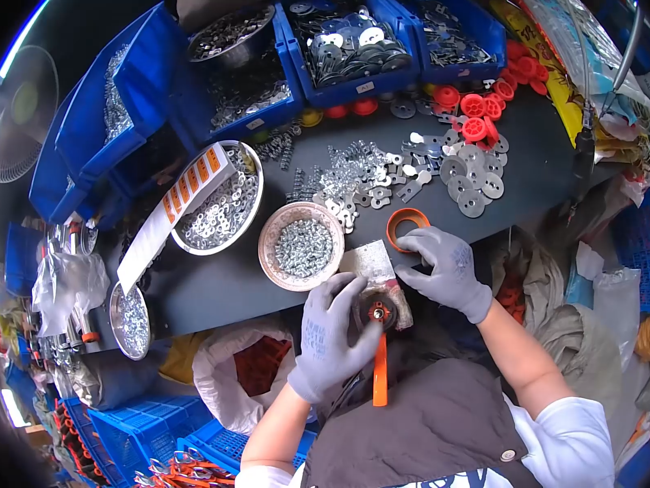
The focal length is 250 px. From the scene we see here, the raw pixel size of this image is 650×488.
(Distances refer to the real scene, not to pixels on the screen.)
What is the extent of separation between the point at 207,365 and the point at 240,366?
282 millimetres

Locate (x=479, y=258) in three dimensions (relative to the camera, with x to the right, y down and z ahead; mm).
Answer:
(331, 31, 460)

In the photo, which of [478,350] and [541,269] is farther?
[541,269]

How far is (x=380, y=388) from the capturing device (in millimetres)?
266

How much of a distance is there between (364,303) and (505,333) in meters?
0.212

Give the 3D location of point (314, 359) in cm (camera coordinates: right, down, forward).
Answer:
(-1.4, 13.5, 26.9)

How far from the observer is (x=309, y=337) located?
280 millimetres

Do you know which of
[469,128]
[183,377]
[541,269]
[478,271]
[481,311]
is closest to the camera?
[481,311]

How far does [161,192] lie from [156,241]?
9.0cm

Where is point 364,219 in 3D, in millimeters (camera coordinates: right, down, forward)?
(59, -37, 374)

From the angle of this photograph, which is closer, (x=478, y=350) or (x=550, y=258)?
(x=478, y=350)

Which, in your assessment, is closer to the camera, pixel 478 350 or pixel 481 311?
pixel 481 311

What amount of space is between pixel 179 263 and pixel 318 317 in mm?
319

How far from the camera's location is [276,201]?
401 mm

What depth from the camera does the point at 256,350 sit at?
0.771 m

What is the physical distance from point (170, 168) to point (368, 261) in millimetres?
369

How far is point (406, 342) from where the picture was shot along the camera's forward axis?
0.447 meters

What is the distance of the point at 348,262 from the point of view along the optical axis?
36.7cm

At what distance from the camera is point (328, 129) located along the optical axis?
0.406 meters

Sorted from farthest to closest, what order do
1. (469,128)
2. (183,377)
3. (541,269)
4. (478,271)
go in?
(183,377), (541,269), (478,271), (469,128)

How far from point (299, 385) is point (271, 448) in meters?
0.131

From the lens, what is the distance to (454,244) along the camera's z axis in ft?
0.964

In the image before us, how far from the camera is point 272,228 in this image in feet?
1.187
